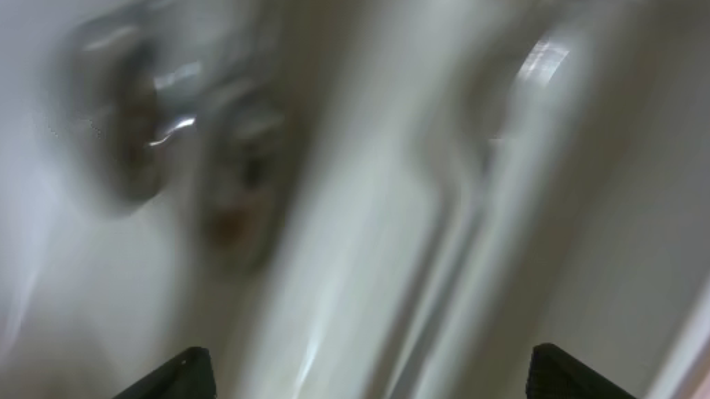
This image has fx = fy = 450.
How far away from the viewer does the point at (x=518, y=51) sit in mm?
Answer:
146 millimeters.
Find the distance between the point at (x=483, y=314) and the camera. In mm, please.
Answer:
160 millimeters.
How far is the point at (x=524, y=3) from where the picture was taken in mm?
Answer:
144 millimeters.
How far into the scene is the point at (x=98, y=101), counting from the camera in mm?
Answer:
154 millimeters.
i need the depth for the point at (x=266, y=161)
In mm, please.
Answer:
154 millimeters.
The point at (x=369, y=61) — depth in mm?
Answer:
147 millimeters.
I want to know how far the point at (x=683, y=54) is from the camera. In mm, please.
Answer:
139 millimeters.
